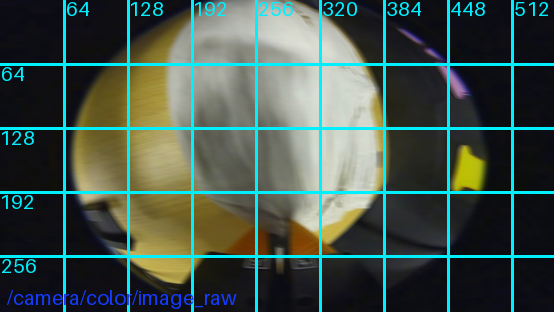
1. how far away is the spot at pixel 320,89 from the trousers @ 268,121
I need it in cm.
Approximately 9.8 centimetres
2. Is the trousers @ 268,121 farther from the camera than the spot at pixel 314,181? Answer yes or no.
No
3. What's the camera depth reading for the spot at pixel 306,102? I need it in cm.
Approximately 14.4 centimetres
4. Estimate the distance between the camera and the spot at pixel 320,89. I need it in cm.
Approximately 15.6 centimetres
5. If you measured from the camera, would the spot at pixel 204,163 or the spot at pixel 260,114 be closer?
The spot at pixel 204,163
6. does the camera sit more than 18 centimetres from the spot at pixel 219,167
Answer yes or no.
No
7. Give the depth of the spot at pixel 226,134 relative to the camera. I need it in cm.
Approximately 10.5 centimetres
